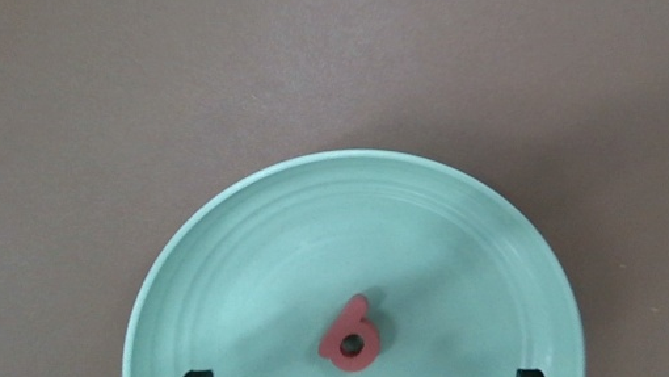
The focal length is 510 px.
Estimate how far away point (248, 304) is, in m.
0.231
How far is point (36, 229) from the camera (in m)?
0.225
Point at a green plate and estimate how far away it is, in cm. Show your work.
Pixel: (466, 287)
Edge pixels: (130, 323), (579, 323)
Span in the image = 579 - 130 = 449 px
Actual span ≈ 18.8 cm
Distance = focal length * actual span / span in the image = 510 * 18.8 / 449 = 21.4 cm
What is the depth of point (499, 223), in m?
0.222
